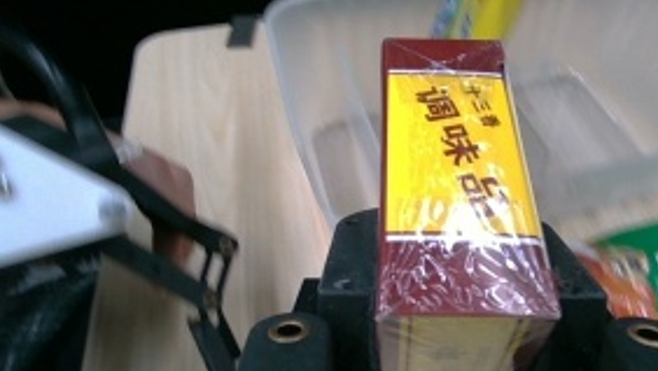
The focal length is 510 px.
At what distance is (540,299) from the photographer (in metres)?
0.062

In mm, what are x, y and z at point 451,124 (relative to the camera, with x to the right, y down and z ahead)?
(20, -10, 82)

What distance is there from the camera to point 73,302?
14.40 inches

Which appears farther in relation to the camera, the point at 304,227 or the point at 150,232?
the point at 304,227

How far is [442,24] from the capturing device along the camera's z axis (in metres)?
0.294

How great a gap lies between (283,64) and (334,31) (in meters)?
0.055

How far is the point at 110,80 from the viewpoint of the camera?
0.992m

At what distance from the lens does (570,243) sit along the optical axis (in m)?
0.277

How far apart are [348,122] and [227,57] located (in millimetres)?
131

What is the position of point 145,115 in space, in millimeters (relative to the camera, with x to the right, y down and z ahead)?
(-131, -50, 387)

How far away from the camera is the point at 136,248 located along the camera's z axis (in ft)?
0.613

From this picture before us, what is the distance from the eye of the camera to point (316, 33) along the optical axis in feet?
1.042

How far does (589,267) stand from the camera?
25.7 cm

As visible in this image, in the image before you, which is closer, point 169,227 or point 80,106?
point 80,106

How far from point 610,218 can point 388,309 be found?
10.83 inches

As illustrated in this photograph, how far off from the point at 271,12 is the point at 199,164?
111 mm

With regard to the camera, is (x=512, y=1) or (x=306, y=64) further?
(x=306, y=64)
